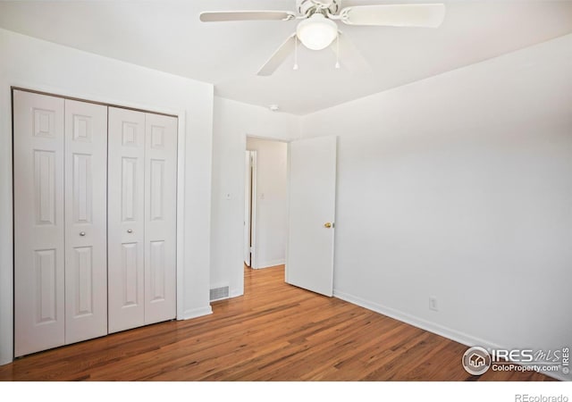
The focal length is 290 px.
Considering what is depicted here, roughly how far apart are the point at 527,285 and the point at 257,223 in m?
3.69

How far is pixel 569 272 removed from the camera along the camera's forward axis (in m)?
2.03

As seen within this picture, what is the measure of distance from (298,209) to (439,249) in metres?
1.88

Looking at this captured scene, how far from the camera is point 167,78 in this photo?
2.83 metres

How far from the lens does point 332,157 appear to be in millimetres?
3682

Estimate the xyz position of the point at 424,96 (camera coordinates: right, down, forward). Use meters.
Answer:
(1.33, -1.01, 2.85)

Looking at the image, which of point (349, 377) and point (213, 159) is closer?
point (349, 377)

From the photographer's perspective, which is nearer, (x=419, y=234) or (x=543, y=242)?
(x=543, y=242)

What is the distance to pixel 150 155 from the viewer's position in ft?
9.08

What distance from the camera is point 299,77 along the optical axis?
110 inches

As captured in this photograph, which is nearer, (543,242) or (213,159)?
(543,242)

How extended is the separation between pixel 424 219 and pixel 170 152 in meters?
2.55

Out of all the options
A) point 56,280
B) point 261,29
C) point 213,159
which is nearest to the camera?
point 261,29

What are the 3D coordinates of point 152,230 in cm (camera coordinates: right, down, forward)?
(-127, 28, 280)

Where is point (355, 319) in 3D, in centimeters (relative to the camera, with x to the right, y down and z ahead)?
(72, 123, 305)

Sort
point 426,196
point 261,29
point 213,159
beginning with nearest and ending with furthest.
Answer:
1. point 261,29
2. point 426,196
3. point 213,159

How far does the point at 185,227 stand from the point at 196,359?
1232 mm

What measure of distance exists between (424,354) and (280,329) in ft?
4.11

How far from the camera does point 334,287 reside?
12.3 feet

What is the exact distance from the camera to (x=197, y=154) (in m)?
3.04

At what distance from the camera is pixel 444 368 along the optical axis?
217 centimetres

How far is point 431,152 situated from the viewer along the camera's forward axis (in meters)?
2.80

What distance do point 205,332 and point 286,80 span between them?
8.26ft
